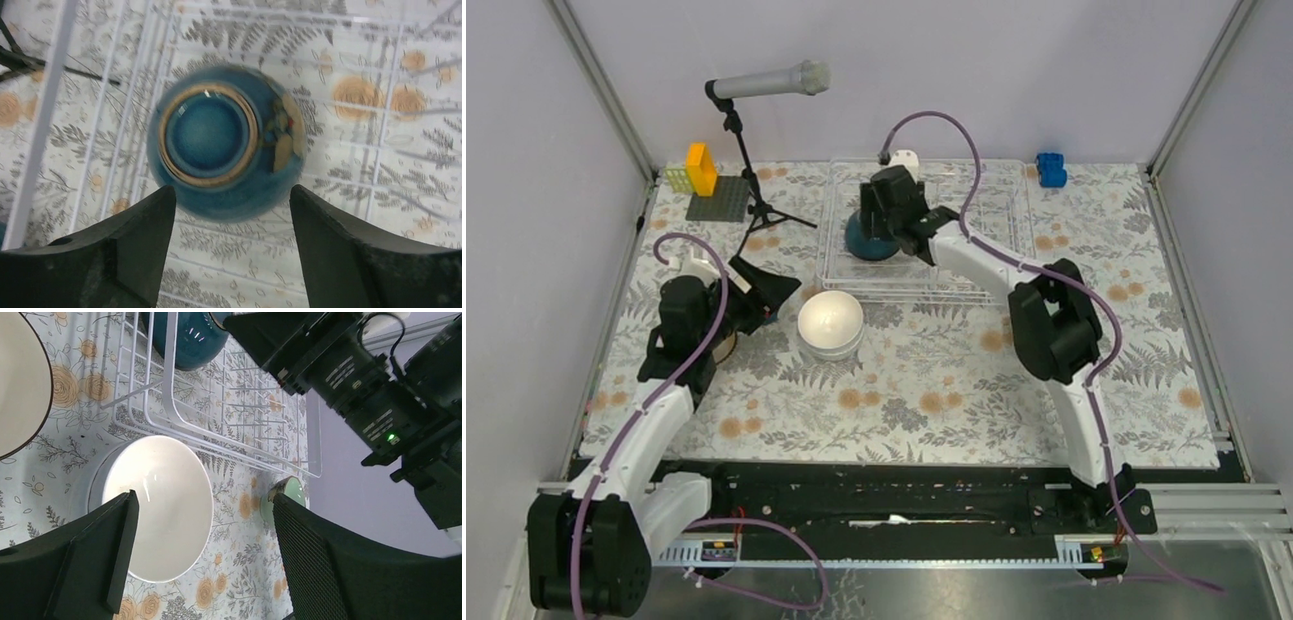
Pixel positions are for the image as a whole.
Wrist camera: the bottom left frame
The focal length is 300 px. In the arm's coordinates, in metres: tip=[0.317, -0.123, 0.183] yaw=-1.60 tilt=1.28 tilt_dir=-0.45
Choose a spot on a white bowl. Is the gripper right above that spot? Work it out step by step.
White bowl: at (155, 506)
Spot straight below the gripper: (40, 502)
Offset right in the image ~ 0.091 m
Offset up in the image ~ -0.001 m
Image right, in the arm's axes = (cos(yaw), sin(yaw)) = (cos(-1.60), sin(-1.60)) = (-0.029, -1.000)
Image up, in the arm's axes = (-sin(yaw), cos(yaw)) = (1.000, -0.029)
Move = offset right * image right + offset up * image up = 0.091 * (-0.029, -1.000) + (-0.001) * (1.000, -0.029) = (-0.004, -0.091) m
New position = tip + move = (0.317, -0.123) + (-0.004, -0.091) = (0.313, -0.214) m
Length of the move = sqrt((-0.004)**2 + (-0.091)**2) = 0.091 m
Lined up (within 0.02 m)? 0.091 >= 0.02, so no
